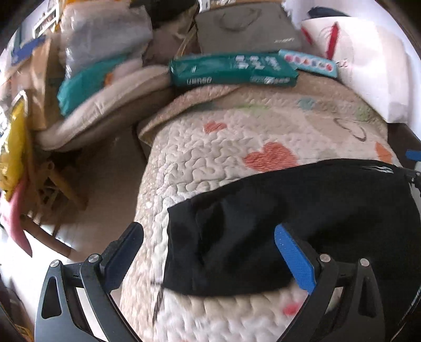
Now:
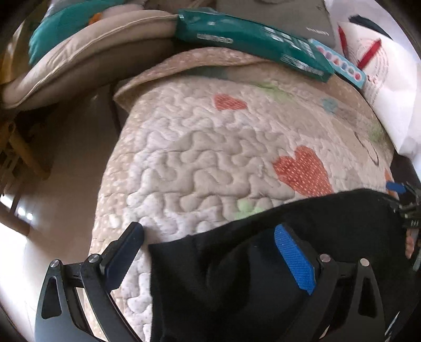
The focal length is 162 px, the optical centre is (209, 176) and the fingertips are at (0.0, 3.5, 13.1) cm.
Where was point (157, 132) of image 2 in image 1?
[170, 153]
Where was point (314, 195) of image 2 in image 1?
[275, 170]
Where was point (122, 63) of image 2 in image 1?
[139, 112]
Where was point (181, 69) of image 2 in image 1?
[180, 110]
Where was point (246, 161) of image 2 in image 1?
[224, 159]
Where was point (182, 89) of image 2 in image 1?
[183, 124]
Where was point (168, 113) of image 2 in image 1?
[176, 141]
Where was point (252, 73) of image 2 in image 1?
[233, 98]
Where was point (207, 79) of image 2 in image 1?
[200, 113]
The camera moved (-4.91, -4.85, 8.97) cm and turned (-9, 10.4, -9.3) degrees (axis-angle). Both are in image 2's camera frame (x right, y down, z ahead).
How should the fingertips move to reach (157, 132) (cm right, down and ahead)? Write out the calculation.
Match in image 1: (170, 153)
Lens distortion: too large to triangulate
Depth by eye ~ 15.3 cm
Right of the camera ~ -5.2 cm
Down from the camera ~ -4.5 cm
Offset = (right, down, depth) - fingertips = (-5.2, -4.5, 15.3) - (0.0, 3.5, 13.1) = (-5.2, -8.0, 2.2) cm
Between the fingers? no
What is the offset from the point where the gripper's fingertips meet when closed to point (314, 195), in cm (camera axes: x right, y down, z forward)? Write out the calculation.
Match in image 1: (275, 170)
Lens distortion: too large to triangulate
Depth by eye ~ 14.7 cm
Right of the camera ~ 11.4 cm
Down from the camera ~ 2.1 cm
Offset = (right, down, depth) - fingertips = (11.4, 2.1, 14.7) - (0.0, 3.5, 13.1) = (11.4, -1.4, 1.6) cm
Between the fingers? no
